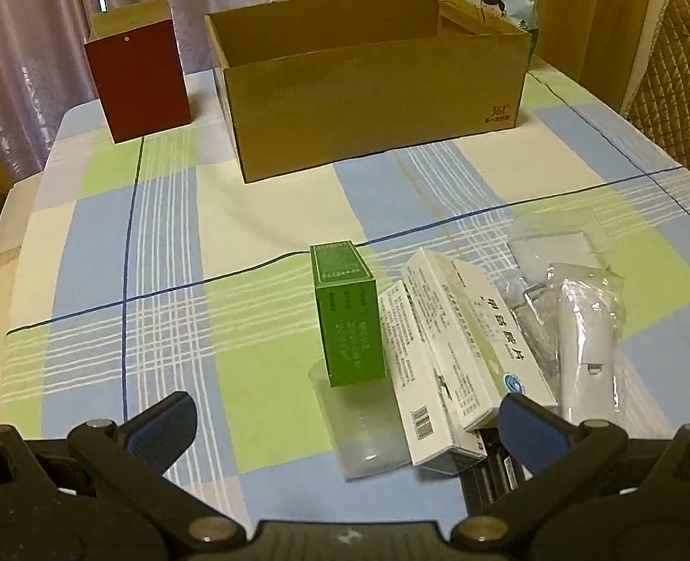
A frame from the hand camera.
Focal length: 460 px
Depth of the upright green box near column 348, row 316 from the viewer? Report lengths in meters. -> About 0.228m
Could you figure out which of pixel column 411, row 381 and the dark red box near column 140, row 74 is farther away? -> The dark red box near column 140, row 74
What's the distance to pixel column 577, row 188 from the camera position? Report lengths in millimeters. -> About 447mm
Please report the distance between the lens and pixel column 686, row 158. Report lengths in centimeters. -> About 79.6cm
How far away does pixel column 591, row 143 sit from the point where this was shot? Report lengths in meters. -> About 0.510m
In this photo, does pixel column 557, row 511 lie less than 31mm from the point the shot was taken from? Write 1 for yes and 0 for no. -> 0
